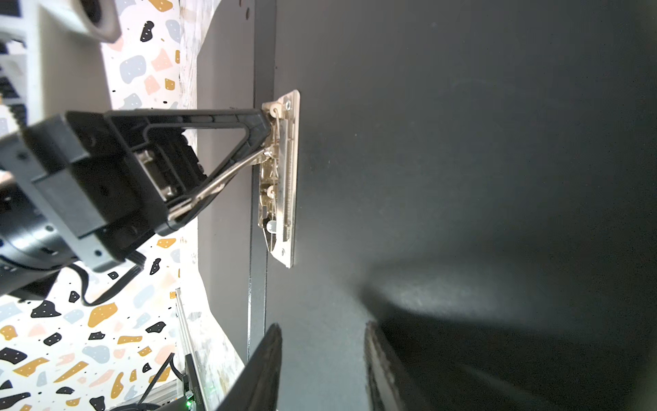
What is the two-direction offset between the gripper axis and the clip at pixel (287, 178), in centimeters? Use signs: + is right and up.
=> (-2.1, 3.6)
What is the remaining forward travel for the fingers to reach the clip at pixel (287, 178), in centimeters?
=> 7.3
